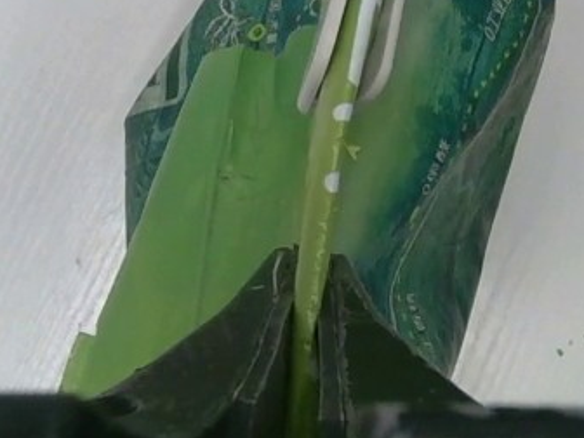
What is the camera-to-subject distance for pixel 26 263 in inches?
12.04

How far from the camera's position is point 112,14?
0.313 m

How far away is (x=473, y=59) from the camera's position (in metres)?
0.183

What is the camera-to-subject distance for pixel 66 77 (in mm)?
311

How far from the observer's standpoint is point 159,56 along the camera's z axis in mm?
312

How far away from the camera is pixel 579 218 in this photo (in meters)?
0.316

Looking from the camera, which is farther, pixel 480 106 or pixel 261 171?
pixel 480 106

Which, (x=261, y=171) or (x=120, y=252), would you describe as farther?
(x=120, y=252)

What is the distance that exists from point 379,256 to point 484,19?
2.67 inches

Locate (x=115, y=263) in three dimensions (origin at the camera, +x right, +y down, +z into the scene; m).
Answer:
(-0.070, 0.017, 0.307)

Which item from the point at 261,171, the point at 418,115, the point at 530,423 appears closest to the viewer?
the point at 530,423

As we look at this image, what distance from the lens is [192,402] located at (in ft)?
0.254

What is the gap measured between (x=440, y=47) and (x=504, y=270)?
0.162 m

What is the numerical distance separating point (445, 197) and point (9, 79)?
202 millimetres

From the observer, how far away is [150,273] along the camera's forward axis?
15.9cm

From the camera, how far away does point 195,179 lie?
156mm

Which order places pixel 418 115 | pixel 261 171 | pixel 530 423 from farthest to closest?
pixel 418 115 > pixel 261 171 > pixel 530 423

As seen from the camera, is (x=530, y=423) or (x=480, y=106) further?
(x=480, y=106)

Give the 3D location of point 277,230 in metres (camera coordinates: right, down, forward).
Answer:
(-0.003, 0.002, 0.145)

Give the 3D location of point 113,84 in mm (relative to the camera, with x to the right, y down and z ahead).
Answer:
(-72, -55, 311)

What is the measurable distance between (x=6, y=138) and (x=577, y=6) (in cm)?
24.9

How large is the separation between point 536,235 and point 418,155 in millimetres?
163
